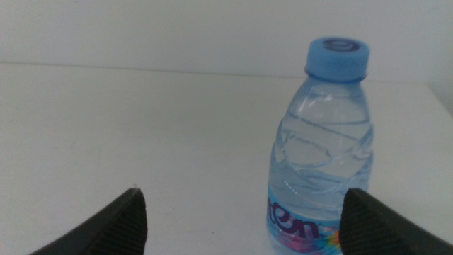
Operator: How far should I advance the hand so its fingertips are level with the bottle near <321, 155>?
Robot: 2.8 inches.
Operator: Are the gripper and the bottle near <321, 155> aligned to within 1.3 inches?
Robot: No.
